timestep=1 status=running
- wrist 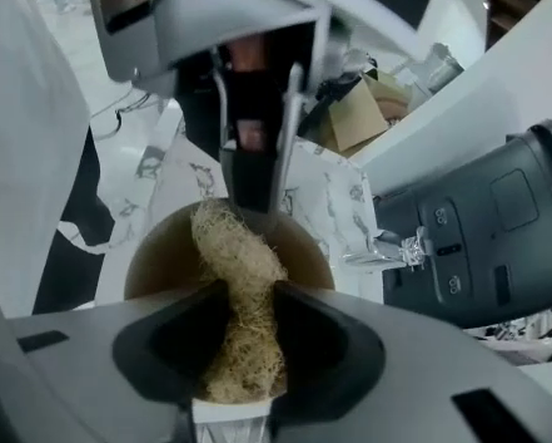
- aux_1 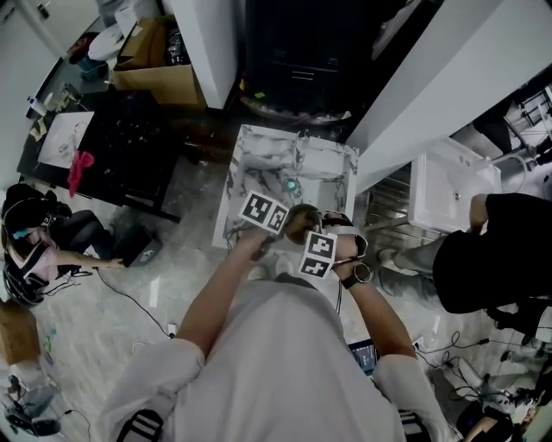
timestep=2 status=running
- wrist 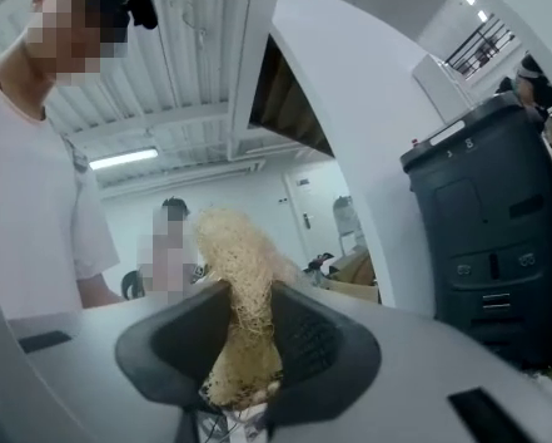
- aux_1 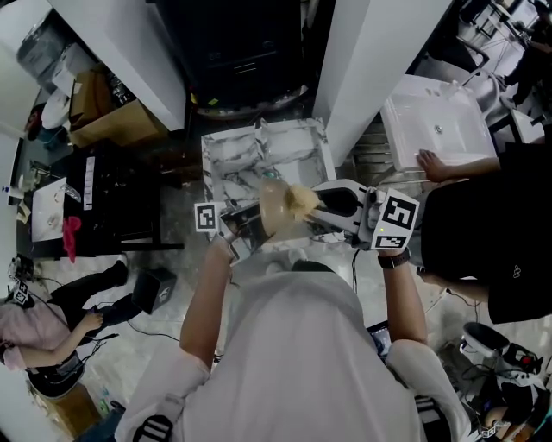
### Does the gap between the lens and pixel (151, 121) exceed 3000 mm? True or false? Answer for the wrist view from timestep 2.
False.

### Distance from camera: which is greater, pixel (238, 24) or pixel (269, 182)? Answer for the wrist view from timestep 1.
pixel (269, 182)

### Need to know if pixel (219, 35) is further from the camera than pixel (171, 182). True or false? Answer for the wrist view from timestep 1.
False.

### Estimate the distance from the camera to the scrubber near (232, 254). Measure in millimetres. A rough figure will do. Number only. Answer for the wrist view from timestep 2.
107

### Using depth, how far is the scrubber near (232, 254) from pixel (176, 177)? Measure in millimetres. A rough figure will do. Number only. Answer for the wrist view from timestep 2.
3315

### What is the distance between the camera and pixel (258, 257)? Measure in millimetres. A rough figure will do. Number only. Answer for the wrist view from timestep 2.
110

